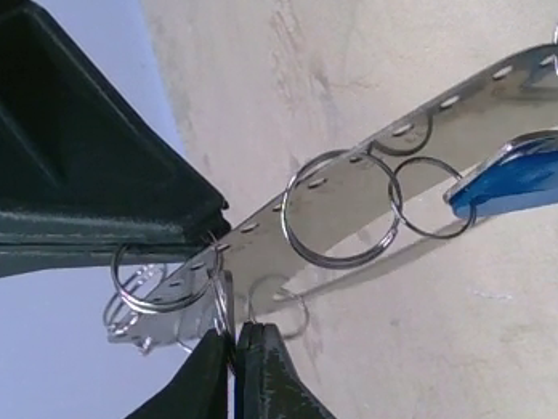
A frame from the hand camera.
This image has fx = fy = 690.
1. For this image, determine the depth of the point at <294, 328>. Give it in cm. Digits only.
58.4
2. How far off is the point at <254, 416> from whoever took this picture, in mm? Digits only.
94
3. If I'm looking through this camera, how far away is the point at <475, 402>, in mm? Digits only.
369
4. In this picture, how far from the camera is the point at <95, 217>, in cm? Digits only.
14.5
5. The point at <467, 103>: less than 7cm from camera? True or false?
False.
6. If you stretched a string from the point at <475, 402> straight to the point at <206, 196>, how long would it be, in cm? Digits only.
27.5
